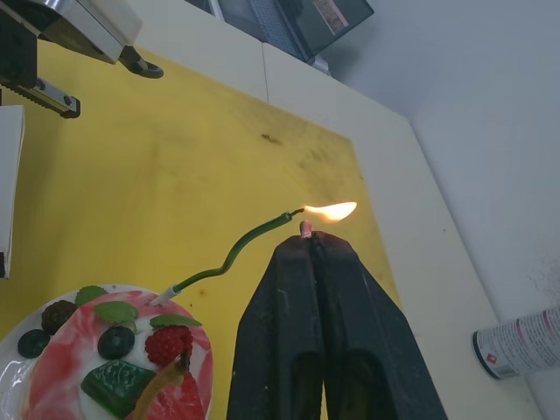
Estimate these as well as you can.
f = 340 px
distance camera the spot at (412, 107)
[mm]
852 mm
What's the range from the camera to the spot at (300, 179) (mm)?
440 mm
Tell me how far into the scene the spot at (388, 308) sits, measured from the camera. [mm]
68 mm
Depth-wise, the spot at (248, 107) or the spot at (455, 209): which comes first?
The spot at (248, 107)
